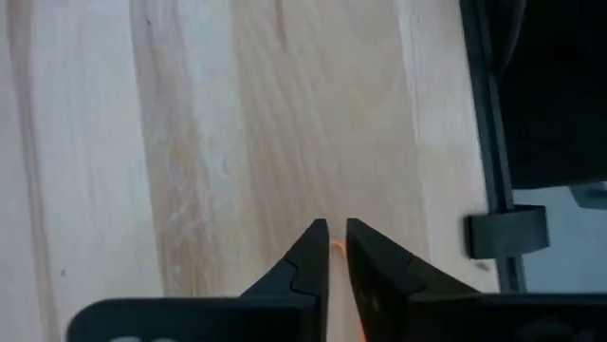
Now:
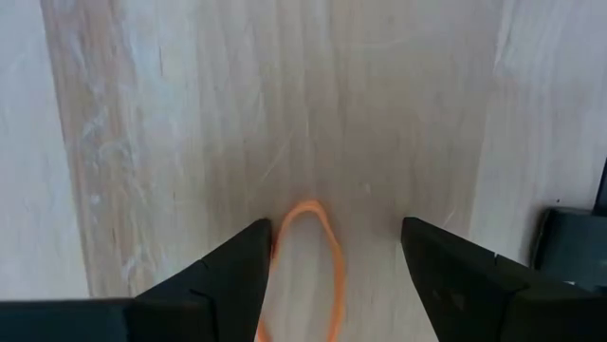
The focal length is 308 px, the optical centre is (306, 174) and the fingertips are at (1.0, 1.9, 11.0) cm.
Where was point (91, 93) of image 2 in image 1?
[177, 191]
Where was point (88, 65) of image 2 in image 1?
[175, 173]
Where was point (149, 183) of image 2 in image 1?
[219, 249]
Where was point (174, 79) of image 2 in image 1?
[234, 173]
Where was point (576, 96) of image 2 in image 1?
[458, 149]
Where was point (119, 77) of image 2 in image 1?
[196, 179]
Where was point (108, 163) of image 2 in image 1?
[188, 239]
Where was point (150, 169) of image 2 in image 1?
[219, 237]
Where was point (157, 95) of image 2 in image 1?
[224, 186]
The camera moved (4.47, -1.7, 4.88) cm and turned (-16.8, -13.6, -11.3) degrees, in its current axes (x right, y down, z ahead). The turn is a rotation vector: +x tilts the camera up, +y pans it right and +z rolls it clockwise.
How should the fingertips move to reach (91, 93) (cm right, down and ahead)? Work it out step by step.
Same point in image 1: (177, 191)
Lens distortion: small
With the camera's turn undone = (177, 191) rotated by (16.8, 13.6, 11.3) degrees = (261, 83)
Shift in x = 261 - 91 = 170 px
Pixels from centre = 261 - 306 = -45 px
Depth = (focal length * move right - pixels from centre * move ahead) / shift = (308 * 4.47 - (-45) * 4.88) / 170 = (1376.76 - (-219.6)) / 170 = 1596.36 / 170 = 9.4 cm
Right of the camera = (x - centre x) * depth / focal length = (91 - 306) * 9.4 / 308 = -6.6 cm
Down from the camera = (y - centre y) * depth / focal length = (93 - 174) * 9.4 / 308 = -2.5 cm
From the fingertips = (right, down, depth) - fingertips = (-6.6, -2.5, 9.4) - (1.0, 1.9, 11.0) = (-7.6, -4.4, -1.6) cm
Would the fingertips close on that exact spot? no
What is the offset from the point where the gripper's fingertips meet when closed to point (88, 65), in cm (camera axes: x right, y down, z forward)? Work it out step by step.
Same point in image 1: (175, 173)
Lens distortion: small
With the camera's turn undone = (175, 173) rotated by (16.8, 13.6, 11.3) degrees = (262, 65)
Shift in x = 262 - 88 = 174 px
Pixels from centre = 262 - 306 = -44 px
Depth = (focal length * move right - pixels from centre * move ahead) / shift = (308 * 4.47 - (-44) * 4.88) / 174 = (1376.76 - (-214.72)) / 174 = 1591.48 / 174 = 9.1 cm
Right of the camera = (x - centre x) * depth / focal length = (88 - 306) * 9.1 / 308 = -6.4 cm
Down from the camera = (y - centre y) * depth / focal length = (65 - 174) * 9.1 / 308 = -3.2 cm
From the fingertips = (right, down, depth) - fingertips = (-6.4, -3.2, 9.1) - (1.0, 1.9, 11.0) = (-7.4, -5.1, -1.9) cm
Would the fingertips close on that exact spot? no
